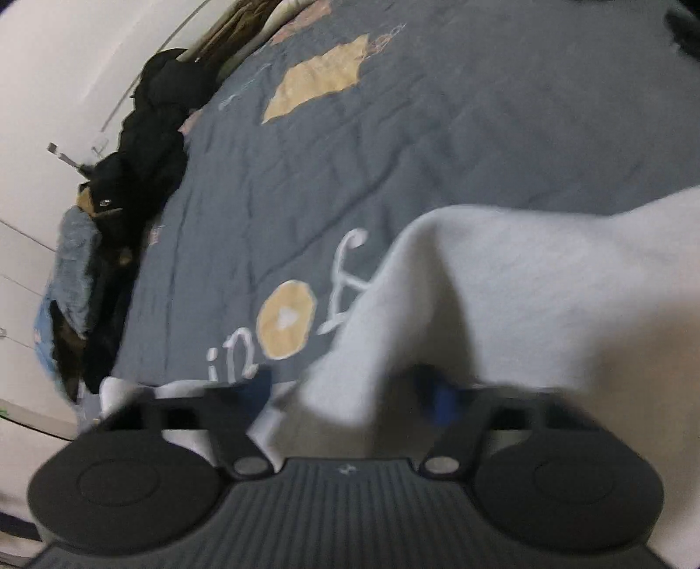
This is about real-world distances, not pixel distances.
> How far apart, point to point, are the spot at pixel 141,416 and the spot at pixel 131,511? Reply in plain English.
The direct distance between the spot at pixel 141,416 and the spot at pixel 131,511 works out to 3.3 cm.
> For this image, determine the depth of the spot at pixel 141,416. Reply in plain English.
Measured from the camera, the spot at pixel 141,416 is 6.7 cm away.
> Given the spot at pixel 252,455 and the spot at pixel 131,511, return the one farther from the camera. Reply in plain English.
Of the spot at pixel 252,455 and the spot at pixel 131,511, the one with the larger depth is the spot at pixel 252,455.
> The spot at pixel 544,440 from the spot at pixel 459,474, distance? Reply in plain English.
The real-world distance between the spot at pixel 544,440 and the spot at pixel 459,474 is approximately 2.2 cm.
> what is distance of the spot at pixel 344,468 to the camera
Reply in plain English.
The z-distance from the camera to the spot at pixel 344,468 is 5.8 cm.
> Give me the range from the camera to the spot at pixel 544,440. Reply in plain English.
The camera is separated from the spot at pixel 544,440 by 5.7 cm.
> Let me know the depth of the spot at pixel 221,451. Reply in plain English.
The spot at pixel 221,451 appears at a camera distance of 6.0 cm.
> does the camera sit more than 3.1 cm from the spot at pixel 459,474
Yep
